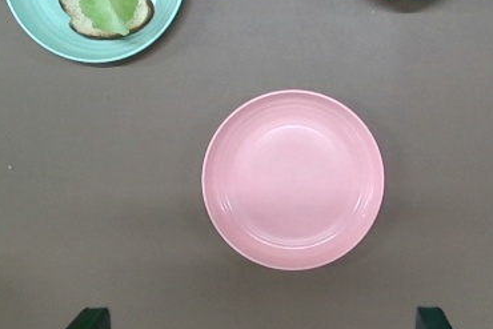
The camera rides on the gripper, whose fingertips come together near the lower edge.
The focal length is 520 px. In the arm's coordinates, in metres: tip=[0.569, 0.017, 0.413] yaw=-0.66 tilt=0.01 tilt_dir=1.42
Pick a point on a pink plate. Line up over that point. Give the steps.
Pink plate: pixel (291, 175)
Going straight down, the gripper lands at: (290, 150)
Error right in the picture: about 0.000 m
Error up in the picture: about -0.028 m
Picture right, in the arm's axes = (cos(yaw), sin(yaw)) = (cos(-0.66), sin(-0.66)) = (0.790, -0.613)
Picture up, in the arm's axes = (-sin(yaw), cos(yaw)) = (0.613, 0.790)
Move = error right * picture right + error up * picture up = 0.000 * (0.790, -0.613) + (-0.028) * (0.613, 0.790) = (-0.017, -0.022) m
Target = tip + move = (0.569, 0.017) + (-0.017, -0.022) = (0.552, -0.005) m
Length of the move = sqrt((-0.017)^2 + (-0.022)^2) = 0.028 m
Lined up before moving (within 0.02 m)? 0.028 >= 0.02, so no
